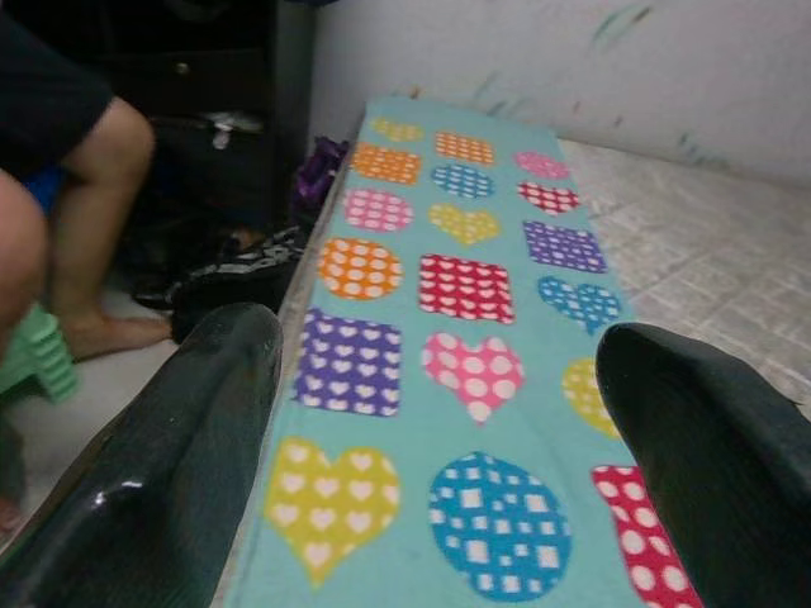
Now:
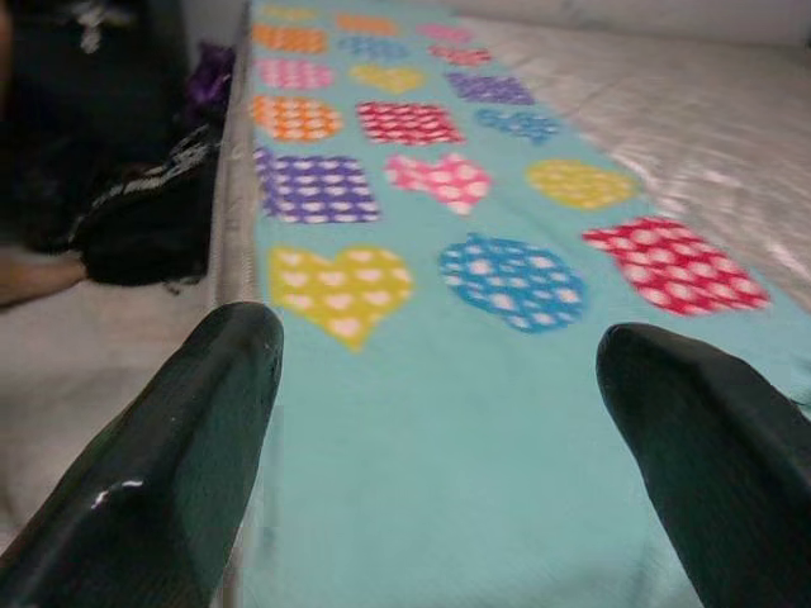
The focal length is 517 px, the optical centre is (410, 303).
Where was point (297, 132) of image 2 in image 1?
[355, 286]
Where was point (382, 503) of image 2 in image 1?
out of view
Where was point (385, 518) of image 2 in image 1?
out of view
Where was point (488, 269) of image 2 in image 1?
[479, 503]
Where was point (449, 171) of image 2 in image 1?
[484, 359]
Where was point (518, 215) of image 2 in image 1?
[534, 433]
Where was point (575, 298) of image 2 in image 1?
[554, 562]
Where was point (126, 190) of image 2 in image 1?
[219, 270]
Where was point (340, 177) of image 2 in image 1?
[376, 353]
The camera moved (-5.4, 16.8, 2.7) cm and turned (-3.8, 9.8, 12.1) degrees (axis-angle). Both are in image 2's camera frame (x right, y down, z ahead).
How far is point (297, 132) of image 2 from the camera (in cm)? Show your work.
Same point in image 1: (355, 286)
Lens distortion: small
Corrected for the turn = (355, 286) rotated by (3.8, -9.8, -12.1) degrees = (257, 273)
Parallax in y = 273 - 132 = 141 px
Pixels from centre = 273 - 303 = -30 px
Depth = (focal length × move down - pixels from centre × move ahead) / parallax = (517 × 16.8 - (-30) × 2.7) / 141 = (8685.6 - (-81)) / 141 = 8766.6 / 141 = 62.2 cm
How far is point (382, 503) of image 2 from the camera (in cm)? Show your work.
Same point in image 1: out of view, so can't triangulate
Depth ≈ 26.3 cm
